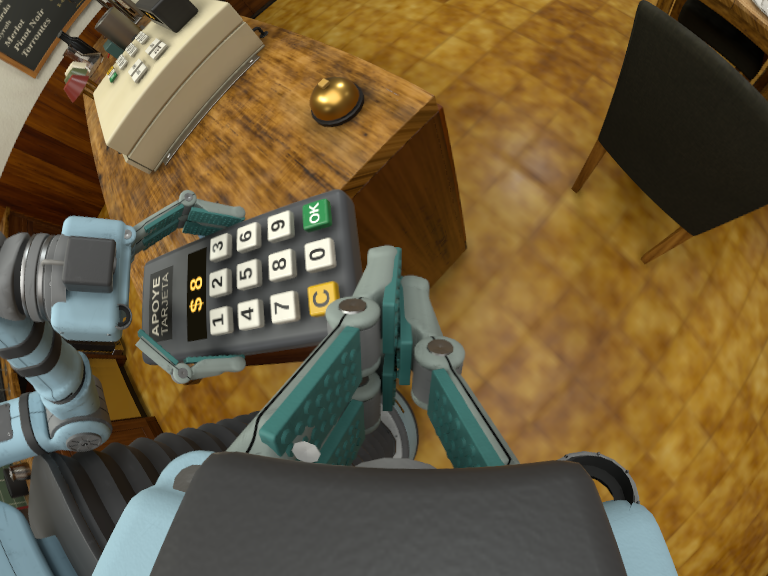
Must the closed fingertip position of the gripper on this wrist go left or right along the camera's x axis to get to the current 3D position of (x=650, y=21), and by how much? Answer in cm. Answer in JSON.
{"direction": "right", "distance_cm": 50.9}

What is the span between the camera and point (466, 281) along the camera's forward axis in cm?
127.7

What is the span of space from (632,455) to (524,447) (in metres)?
0.481

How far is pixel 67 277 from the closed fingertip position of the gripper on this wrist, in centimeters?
19.8

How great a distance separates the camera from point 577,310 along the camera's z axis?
1.139m

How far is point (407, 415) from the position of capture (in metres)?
1.121

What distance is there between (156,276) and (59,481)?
0.267m

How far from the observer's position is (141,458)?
0.330 meters

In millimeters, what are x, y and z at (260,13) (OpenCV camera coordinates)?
(-1022, -2272, 2011)

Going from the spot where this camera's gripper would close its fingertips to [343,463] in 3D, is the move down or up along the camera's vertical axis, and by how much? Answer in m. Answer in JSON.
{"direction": "down", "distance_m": 0.040}

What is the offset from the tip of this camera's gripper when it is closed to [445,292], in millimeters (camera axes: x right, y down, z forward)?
(233, 8, 1161)

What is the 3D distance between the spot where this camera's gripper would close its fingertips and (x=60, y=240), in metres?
0.227

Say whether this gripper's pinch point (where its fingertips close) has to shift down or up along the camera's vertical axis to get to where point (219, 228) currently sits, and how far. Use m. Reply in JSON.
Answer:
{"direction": "up", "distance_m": 0.063}

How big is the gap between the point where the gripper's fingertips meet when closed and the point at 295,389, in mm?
74

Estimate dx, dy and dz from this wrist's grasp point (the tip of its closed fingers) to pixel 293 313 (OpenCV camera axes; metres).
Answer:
(-0.064, 0.007, 0.081)

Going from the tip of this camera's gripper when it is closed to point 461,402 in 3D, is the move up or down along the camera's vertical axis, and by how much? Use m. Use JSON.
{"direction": "down", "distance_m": 0.018}

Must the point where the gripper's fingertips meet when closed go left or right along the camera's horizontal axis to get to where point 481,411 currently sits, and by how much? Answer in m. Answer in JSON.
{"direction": "right", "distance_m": 0.017}

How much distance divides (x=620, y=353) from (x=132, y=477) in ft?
4.753

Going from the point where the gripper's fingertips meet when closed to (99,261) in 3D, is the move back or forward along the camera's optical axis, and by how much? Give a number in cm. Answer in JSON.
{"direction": "forward", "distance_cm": 2.5}

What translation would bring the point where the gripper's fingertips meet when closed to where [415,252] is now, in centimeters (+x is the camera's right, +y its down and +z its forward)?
(7.7, -10.3, 74.6)
